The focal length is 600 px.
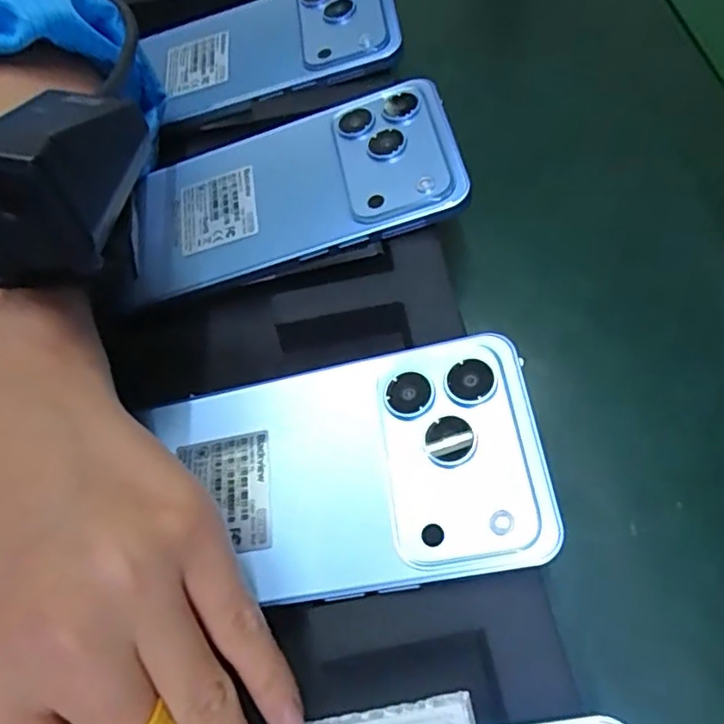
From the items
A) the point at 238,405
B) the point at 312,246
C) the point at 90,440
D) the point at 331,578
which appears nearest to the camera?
the point at 90,440

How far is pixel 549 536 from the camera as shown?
6.64 inches

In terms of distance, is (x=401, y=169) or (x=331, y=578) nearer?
(x=331, y=578)

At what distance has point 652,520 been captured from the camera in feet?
0.70

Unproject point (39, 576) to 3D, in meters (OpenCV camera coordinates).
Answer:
(-0.071, 0.047, 0.132)

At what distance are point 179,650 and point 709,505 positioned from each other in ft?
0.60

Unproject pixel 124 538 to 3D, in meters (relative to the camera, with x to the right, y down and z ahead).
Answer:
(-0.055, 0.041, 0.139)

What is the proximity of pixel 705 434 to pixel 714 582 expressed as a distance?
0.175 feet

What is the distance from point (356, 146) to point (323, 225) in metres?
0.04

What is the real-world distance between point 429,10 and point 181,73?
1.069 feet

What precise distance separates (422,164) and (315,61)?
9.2 cm

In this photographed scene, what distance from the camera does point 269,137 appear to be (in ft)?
0.91

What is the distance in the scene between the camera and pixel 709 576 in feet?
0.67

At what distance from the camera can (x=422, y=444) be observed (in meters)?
0.19

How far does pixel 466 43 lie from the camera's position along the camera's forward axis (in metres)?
0.56

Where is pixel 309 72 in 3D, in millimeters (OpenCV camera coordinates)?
(-25, -139, 289)

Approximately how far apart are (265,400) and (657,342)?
16.2cm

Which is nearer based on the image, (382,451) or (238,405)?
(382,451)

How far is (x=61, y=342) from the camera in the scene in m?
0.17

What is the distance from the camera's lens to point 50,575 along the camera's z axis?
13.3cm

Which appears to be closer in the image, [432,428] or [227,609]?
[227,609]

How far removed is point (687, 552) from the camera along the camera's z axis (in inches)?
8.19

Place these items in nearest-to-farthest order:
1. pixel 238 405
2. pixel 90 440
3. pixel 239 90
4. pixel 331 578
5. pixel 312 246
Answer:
pixel 90 440
pixel 331 578
pixel 238 405
pixel 312 246
pixel 239 90
